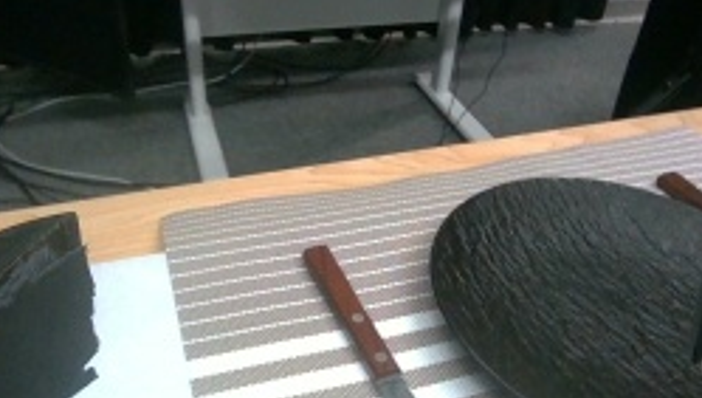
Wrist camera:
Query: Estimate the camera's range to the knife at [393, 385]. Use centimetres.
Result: approximately 28.4 cm
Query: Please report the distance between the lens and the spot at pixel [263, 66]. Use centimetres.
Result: approximately 213.5 cm
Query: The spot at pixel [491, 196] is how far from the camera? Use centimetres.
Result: approximately 38.6 cm
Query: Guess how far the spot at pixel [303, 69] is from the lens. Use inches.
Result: approximately 84.2 in
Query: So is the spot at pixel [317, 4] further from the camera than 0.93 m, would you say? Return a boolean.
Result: true
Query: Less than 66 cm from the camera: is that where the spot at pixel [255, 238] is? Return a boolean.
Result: true
